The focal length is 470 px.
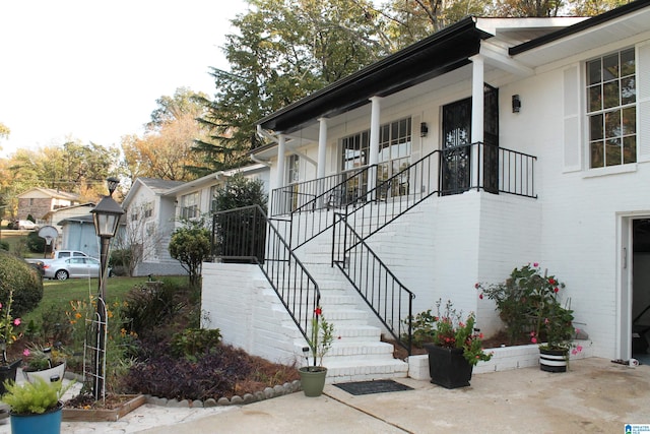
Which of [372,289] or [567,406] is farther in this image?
[372,289]

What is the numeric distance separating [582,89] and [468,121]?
210 cm

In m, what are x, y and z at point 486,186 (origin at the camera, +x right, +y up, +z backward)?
(2.80, 0.53, -8.09)

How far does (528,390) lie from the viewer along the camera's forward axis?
17.1 ft

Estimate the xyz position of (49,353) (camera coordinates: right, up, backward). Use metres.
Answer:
(-3.18, -1.57, -5.40)

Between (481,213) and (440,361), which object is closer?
(440,361)

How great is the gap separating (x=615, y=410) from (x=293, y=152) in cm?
1199

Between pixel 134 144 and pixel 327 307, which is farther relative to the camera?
pixel 134 144

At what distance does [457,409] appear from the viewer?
4.50 meters

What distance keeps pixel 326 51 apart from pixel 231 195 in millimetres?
13558

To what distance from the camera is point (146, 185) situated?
92.2 feet

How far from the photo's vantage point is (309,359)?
551 cm

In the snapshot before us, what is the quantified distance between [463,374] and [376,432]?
6.05 feet

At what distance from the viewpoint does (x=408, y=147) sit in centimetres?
1062

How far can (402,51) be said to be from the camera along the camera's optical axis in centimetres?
841

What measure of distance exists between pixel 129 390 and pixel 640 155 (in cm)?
744

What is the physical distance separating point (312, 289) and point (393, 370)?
1.93 metres

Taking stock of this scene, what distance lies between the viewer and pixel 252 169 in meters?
20.0

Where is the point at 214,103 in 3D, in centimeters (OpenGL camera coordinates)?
(-647, 667, -2744)

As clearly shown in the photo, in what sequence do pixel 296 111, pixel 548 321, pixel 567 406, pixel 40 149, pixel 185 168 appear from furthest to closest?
pixel 40 149 > pixel 185 168 > pixel 296 111 > pixel 548 321 > pixel 567 406

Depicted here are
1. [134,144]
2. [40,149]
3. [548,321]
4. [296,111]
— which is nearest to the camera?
[548,321]

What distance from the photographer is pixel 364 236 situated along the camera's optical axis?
8430mm

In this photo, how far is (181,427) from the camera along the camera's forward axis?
3.98 meters
